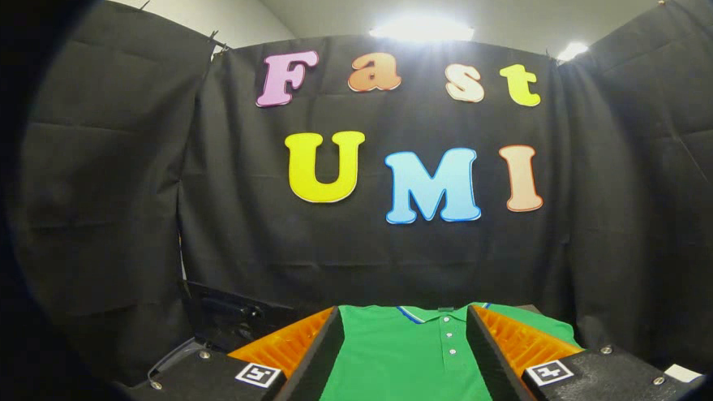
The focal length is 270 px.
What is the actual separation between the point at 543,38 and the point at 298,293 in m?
3.181

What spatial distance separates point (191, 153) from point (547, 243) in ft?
4.958

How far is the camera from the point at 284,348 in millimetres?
102

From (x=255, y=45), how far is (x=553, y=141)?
1500 mm

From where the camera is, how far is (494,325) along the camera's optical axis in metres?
0.113

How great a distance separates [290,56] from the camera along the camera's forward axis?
106.1cm

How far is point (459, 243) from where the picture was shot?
898mm

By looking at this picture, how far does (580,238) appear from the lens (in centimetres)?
71.7

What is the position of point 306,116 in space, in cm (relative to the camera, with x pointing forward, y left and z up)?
(105.0, 22.2, 39.5)

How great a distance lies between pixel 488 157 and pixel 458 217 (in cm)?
28.7

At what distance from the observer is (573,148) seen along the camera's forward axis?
2.570 feet

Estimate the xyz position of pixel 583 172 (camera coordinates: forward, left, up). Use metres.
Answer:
(0.733, -0.849, 0.125)

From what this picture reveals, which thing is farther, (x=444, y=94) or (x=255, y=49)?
(x=255, y=49)

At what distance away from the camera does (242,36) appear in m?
1.368

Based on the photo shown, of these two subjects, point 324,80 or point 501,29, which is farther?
point 501,29

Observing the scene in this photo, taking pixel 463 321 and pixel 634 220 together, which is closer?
pixel 463 321

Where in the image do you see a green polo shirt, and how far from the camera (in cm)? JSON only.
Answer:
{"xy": [403, 371], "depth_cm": 25.6}

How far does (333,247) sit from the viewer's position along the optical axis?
3.264ft
